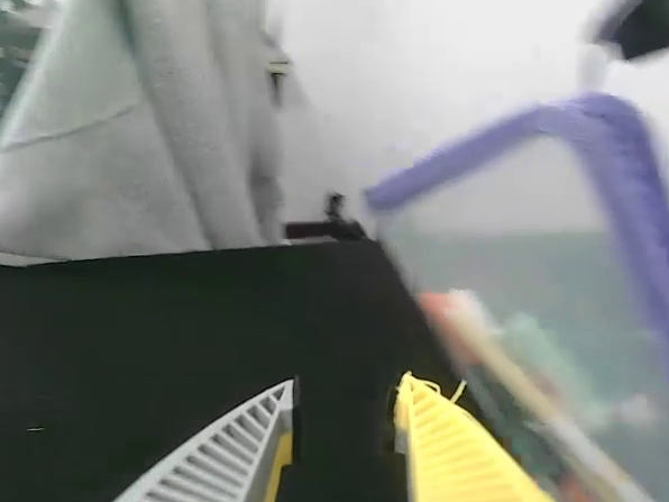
Estimate depth: the spot at [111, 135]. (Unit: mm) Answer: Approximately 459 mm
the depth at the spot at [516, 26], in mm? Answer: Approximately 1015 mm
Measured from the camera, is the spot at [229, 400] farther than the spot at [26, 477]? (Y/N) Answer: Y
